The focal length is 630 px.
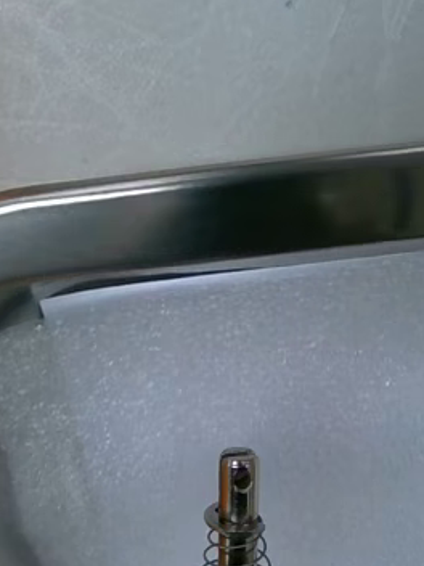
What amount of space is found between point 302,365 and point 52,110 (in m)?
0.063

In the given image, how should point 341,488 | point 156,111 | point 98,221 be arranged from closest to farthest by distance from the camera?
point 98,221 < point 156,111 < point 341,488

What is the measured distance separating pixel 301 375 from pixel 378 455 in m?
0.025

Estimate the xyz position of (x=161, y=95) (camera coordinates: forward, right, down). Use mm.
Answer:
(105, -8, -30)

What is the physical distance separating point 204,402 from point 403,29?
73mm

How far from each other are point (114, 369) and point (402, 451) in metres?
0.060

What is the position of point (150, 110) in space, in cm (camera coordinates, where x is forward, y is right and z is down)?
(10.6, -1.0, -2.8)

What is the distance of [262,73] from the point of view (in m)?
0.104

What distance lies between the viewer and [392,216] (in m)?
0.084

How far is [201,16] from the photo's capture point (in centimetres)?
10.1

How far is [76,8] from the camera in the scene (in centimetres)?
10.1

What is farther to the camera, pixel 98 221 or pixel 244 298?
pixel 244 298

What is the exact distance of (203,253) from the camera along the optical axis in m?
0.086

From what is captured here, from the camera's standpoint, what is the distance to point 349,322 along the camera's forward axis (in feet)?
0.379

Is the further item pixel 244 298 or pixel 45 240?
pixel 244 298

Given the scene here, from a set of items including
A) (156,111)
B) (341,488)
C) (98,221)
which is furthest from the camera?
(341,488)

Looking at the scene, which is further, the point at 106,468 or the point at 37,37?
the point at 106,468

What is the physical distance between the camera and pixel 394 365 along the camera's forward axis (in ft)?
0.388

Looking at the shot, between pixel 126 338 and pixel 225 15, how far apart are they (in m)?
0.057

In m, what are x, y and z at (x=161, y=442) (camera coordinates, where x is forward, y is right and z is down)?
(0.123, -0.010, 0.032)

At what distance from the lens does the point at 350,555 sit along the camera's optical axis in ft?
0.432

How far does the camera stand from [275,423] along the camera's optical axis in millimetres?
122
